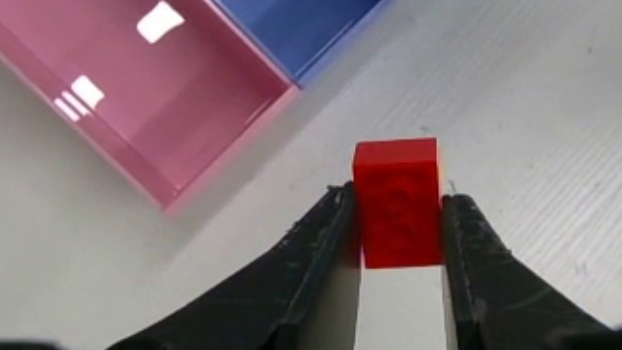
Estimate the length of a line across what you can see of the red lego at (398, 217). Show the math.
Physical size: about 2.4 cm
Opposite edges: (394, 142), (402, 265)
Apparent size = sqrt((402 - 394)^2 + (265 - 142)^2) = 123 px
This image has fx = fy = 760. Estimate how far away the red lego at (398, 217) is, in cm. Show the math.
Distance = focal length * physical size / apparent size = 760 * 2.4 / 123 = 14.8 cm
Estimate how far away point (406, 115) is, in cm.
39.7
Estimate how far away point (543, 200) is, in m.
0.415
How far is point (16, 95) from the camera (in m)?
0.352
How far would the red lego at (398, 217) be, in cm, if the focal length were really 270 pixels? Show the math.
Distance = focal length * physical size / apparent size = 270 * 2.4 / 123 = 5.3 cm
